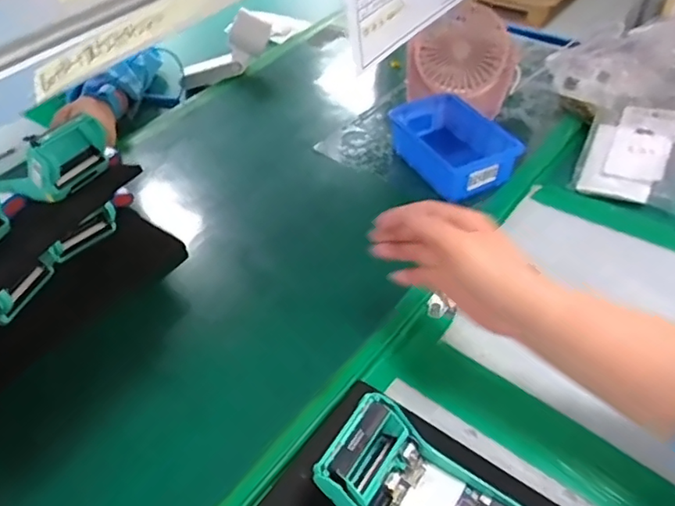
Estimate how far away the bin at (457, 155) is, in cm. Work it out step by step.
Endpoints: (397, 106), (502, 184)
Real size ≈ 16.2 cm
Apparent size = √((502 - 397)² + (184 - 106)²) = 131 px
Focal length ≈ 560 px
Distance from the camera = focal length · real size / apparent size = 560 · 16.2 / 131 = 69.3 cm
